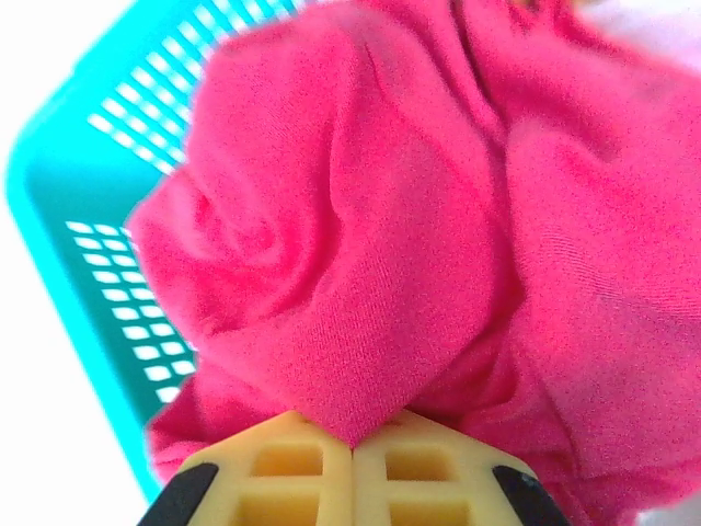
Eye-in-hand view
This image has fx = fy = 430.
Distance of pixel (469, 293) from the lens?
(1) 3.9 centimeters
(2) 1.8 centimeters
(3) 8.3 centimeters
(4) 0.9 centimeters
(3)

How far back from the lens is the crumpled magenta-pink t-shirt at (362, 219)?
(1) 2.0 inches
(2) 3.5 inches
(2)

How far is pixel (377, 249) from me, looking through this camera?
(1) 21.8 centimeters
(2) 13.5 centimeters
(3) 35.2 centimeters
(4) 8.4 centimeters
(4)

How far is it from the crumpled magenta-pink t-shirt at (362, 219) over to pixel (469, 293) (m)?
0.026 meters

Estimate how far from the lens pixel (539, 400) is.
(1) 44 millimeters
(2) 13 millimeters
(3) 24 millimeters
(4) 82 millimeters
(4)

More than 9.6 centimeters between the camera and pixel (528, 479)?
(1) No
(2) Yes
(1)

